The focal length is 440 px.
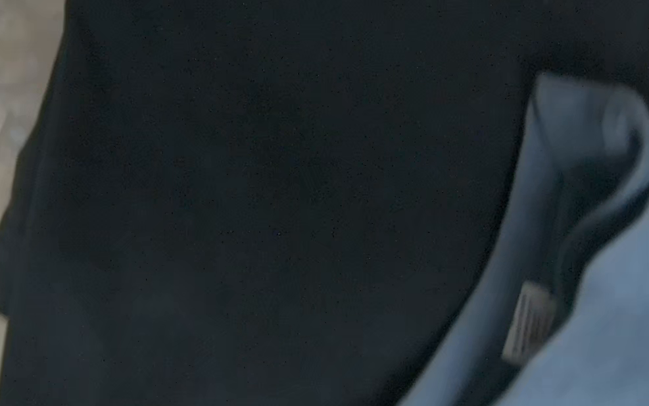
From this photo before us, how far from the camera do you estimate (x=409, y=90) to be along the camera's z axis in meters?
0.158

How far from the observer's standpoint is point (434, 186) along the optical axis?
0.157 metres

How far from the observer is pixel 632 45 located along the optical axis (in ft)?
0.616

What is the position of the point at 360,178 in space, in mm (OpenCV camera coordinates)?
(13, -8, 154)

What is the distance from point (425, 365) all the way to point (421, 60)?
0.104 metres

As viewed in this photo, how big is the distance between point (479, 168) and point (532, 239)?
0.032 metres

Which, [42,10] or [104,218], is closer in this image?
[104,218]

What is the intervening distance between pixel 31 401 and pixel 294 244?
0.090m

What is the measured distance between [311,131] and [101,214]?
7.0cm

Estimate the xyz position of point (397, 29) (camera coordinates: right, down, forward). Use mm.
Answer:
(27, -58, 158)

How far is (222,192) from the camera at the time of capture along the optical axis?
0.149 meters

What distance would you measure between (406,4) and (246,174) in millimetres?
80

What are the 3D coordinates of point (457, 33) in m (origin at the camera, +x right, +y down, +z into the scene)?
(0.049, -0.058, 0.160)

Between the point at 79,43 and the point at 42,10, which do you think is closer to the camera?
the point at 79,43

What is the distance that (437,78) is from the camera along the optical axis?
0.159 meters

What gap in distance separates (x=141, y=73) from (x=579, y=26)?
16.9 cm

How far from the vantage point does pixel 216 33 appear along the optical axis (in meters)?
0.151

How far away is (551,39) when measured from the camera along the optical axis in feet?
0.559

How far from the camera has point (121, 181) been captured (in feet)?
0.477

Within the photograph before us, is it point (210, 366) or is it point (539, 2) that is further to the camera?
point (539, 2)

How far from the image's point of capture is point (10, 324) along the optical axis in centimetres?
13.9
